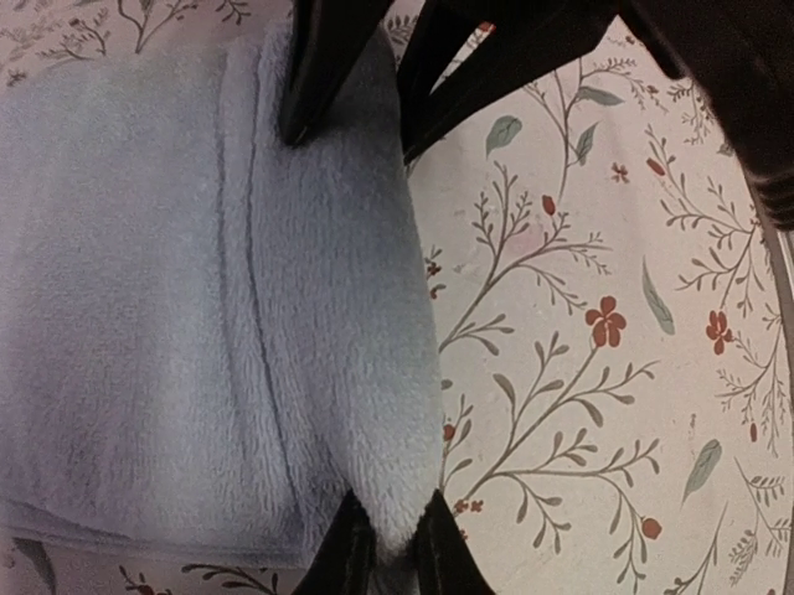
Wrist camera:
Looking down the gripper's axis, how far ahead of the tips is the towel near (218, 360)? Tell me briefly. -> About 31 millimeters.
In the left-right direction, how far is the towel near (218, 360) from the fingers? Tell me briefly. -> 50 millimeters to the left, roughly.
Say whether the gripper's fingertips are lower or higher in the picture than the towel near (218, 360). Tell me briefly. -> In the picture, the gripper's fingertips appear lower than the towel near (218, 360).
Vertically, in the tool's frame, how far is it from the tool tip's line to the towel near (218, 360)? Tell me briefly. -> A correction of 21 millimeters up.
